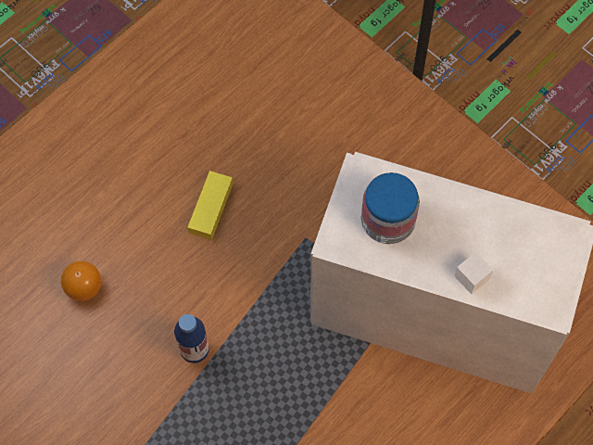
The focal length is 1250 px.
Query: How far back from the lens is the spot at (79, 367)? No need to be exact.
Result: It's about 230 cm away.
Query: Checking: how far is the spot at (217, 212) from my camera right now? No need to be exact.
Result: Looks like 239 cm.
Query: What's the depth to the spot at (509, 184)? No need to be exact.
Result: About 245 cm.
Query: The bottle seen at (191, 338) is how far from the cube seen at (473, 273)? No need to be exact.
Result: ~53 cm
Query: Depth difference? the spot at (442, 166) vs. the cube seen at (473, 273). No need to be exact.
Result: About 50 cm further away.
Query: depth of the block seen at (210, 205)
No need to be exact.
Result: Depth: 240 cm.
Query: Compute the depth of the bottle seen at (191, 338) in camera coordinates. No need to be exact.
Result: It's 220 cm away.
